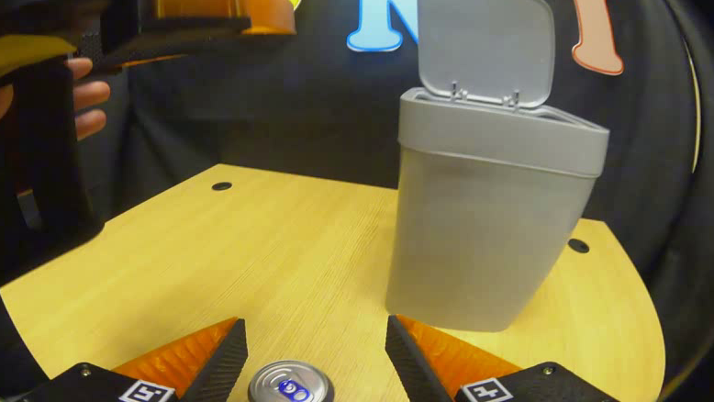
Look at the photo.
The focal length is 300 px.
<question>Can you tell how far the spot at (451, 362) is from the camera? I need it in m.</question>
<answer>0.099 m.</answer>
<question>Can you tell how far the spot at (180, 326) is from the camera? I need it in m.</question>
<answer>0.301 m.</answer>
<question>Can you tell how far the spot at (324, 329) is from the camera? I need it in m.</question>
<answer>0.332 m.</answer>
<question>Can you tell how far the spot at (515, 11) is from the camera? I need it in m.</question>
<answer>0.273 m.</answer>
<question>Can you tell how far the spot at (362, 267) is from the camera? I need it in m.</question>
<answer>0.453 m.</answer>
